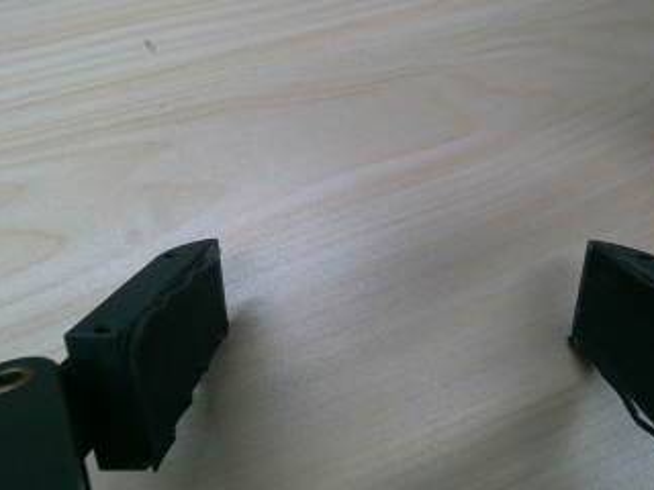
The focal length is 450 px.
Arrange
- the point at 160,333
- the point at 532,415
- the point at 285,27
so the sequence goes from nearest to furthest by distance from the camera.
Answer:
the point at 160,333 < the point at 532,415 < the point at 285,27

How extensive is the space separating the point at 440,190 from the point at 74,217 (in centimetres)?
9.8

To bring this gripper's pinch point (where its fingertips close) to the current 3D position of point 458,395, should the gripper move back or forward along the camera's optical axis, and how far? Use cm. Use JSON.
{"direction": "back", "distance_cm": 1.8}

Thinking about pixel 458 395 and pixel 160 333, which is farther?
pixel 458 395

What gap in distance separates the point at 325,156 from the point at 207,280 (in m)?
0.058

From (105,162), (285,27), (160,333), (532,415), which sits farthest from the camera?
(285,27)

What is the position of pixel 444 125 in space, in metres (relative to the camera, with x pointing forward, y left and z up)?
(0.129, -0.035, 0.036)

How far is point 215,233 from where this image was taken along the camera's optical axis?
4.62 inches

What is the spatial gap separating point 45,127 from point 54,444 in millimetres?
118

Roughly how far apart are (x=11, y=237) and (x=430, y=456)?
116mm

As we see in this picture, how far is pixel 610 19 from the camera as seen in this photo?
148 millimetres

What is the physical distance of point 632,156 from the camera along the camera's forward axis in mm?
120

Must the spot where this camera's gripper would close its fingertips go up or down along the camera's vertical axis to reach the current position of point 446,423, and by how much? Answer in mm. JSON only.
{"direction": "down", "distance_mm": 30}

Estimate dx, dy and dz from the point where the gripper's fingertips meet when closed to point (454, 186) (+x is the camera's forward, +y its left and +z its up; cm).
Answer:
(0.7, -1.6, 2.3)

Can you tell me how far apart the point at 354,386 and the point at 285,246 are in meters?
0.039

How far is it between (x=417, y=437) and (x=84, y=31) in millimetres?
167

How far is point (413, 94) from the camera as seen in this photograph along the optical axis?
13.6cm

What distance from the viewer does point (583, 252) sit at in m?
0.108

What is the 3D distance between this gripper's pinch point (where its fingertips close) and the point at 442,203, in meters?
0.023

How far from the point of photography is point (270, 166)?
126mm

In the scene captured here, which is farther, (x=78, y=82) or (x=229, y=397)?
(x=78, y=82)

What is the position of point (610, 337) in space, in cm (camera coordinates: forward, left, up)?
(7.6, -5.1, -1.7)

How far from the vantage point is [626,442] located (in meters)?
0.087

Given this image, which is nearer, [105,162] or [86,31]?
[105,162]

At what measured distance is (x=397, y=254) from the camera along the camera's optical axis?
111 mm

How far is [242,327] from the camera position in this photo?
10.5 cm

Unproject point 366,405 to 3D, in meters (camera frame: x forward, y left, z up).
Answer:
(0.095, -0.009, -0.034)
